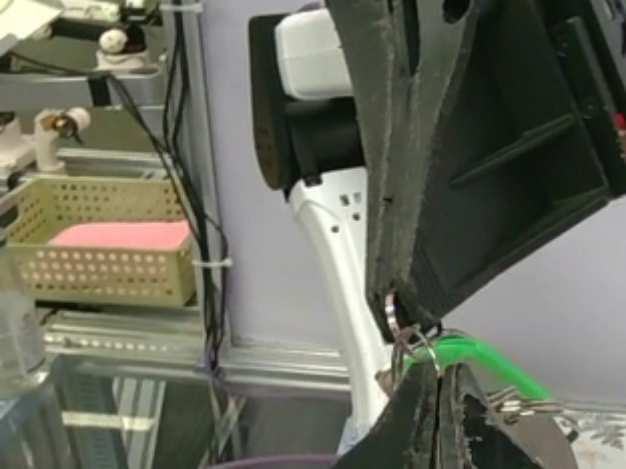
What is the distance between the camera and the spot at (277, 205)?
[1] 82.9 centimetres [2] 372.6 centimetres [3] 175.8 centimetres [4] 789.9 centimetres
[1] 82.9 centimetres
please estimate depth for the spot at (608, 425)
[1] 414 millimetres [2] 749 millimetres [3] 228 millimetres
[2] 749 millimetres
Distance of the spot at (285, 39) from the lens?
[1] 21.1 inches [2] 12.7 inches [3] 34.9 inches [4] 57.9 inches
[1] 21.1 inches
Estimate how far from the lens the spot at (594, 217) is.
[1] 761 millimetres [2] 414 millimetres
[1] 761 millimetres
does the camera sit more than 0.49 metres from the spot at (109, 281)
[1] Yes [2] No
[1] Yes
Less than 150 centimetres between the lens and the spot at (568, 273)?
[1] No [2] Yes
[2] Yes
